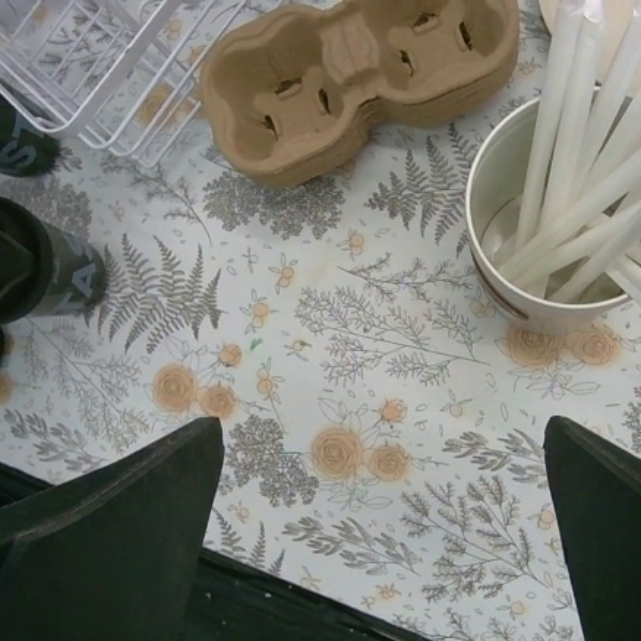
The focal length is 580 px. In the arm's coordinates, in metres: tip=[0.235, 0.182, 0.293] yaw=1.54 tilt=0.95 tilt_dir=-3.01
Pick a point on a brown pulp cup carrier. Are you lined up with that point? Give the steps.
Brown pulp cup carrier: at (300, 81)
Spot straight below the gripper: (469, 406)
Offset right in the image: about -0.119 m
Offset up in the image: about 0.239 m
Image right, in the arm's axes = (cos(yaw), sin(yaw)) = (cos(1.54), sin(1.54)) = (0.031, 1.000)
Image up, in the arm's axes = (-sin(yaw), cos(yaw)) = (-1.000, 0.031)
Move = offset right * image right + offset up * image up = -0.119 * (0.031, 1.000) + 0.239 * (-1.000, 0.031) = (-0.243, -0.112) m
New position = tip + move = (0.235, 0.182) + (-0.243, -0.112) = (-0.008, 0.070) m
Length of the move = sqrt((-0.243)^2 + (-0.112)^2) = 0.268 m
Lined up (within 0.02 m)? 0.268 >= 0.02, so no
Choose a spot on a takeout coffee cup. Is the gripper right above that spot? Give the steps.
Takeout coffee cup: at (498, 169)
Spot straight below the gripper: (469, 406)
Offset right in the image: about 0.025 m
Offset up in the image: about 0.136 m
Image right, in the arm's axes = (cos(yaw), sin(yaw)) = (cos(1.54), sin(1.54)) = (0.031, 1.000)
Image up, in the arm's axes = (-sin(yaw), cos(yaw)) = (-1.000, 0.031)
Move = offset right * image right + offset up * image up = 0.025 * (0.031, 1.000) + 0.136 * (-1.000, 0.031) = (-0.135, 0.029) m
New position = tip + move = (0.235, 0.182) + (-0.135, 0.029) = (0.100, 0.211) m
Length of the move = sqrt((-0.135)^2 + 0.029^2) = 0.138 m
Lined up (within 0.02 m)? 0.138 >= 0.02, so no
